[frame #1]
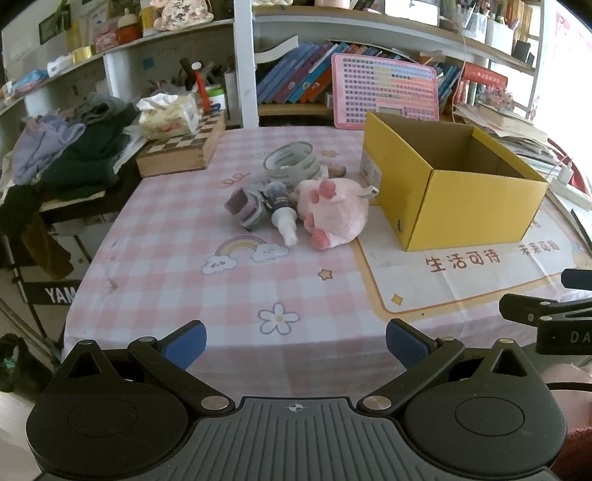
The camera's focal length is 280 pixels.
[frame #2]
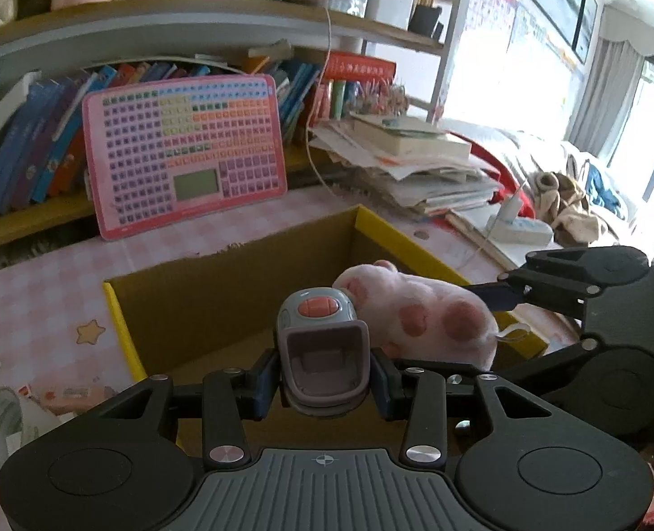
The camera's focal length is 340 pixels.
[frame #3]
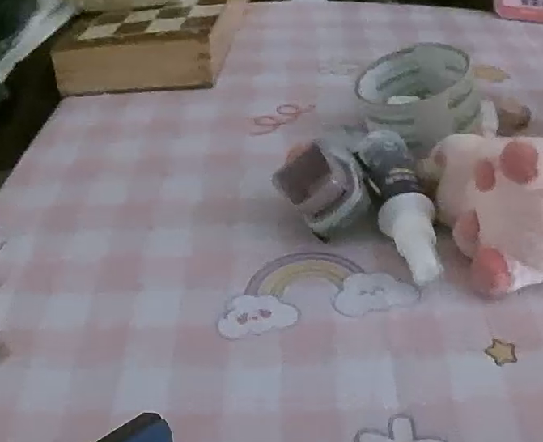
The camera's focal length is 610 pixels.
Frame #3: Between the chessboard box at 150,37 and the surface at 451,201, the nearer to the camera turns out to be the surface at 451,201.
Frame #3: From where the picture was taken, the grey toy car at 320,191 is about 323 mm away.
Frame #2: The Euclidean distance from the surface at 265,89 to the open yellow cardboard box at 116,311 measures 467 mm.
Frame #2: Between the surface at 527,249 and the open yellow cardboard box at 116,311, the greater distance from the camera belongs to the surface at 527,249.
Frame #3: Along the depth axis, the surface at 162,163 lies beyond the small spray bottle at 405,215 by 103 mm.
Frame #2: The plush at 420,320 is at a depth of 168 mm.
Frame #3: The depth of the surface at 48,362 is 297 mm.
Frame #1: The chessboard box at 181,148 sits 474 mm from the camera.
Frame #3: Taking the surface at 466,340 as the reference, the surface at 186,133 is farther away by 171 mm.
